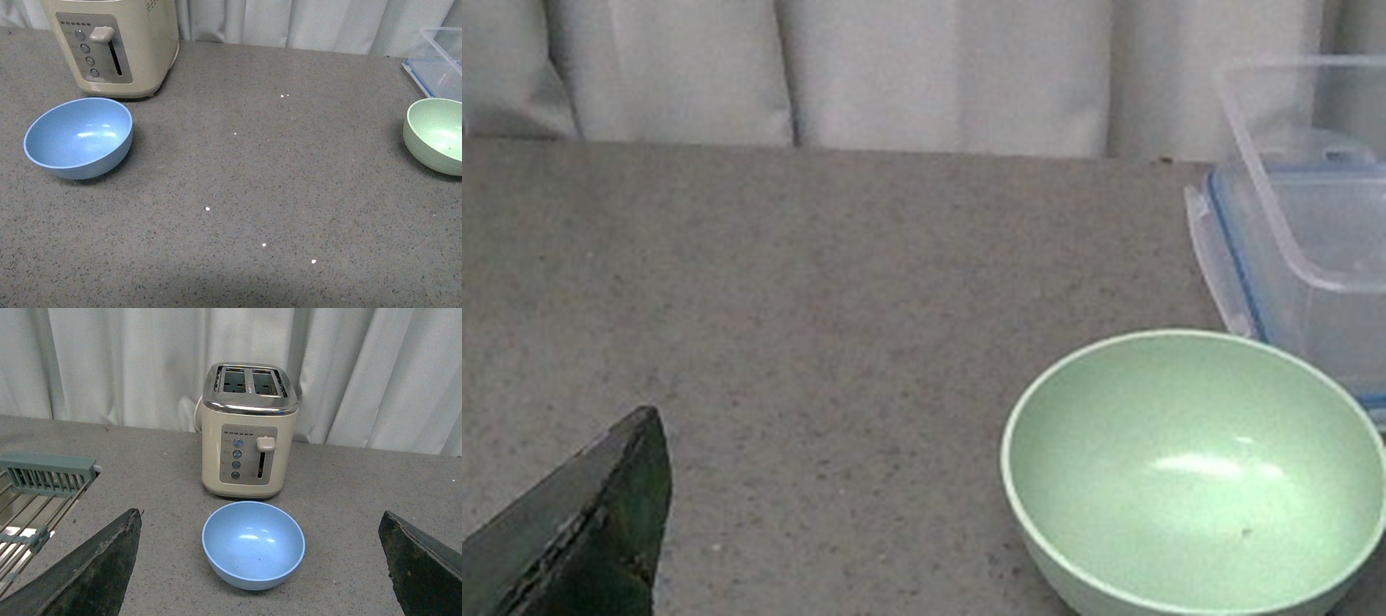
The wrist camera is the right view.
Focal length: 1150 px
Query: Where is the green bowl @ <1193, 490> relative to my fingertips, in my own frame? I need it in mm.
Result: right 57; down 256; forward 247
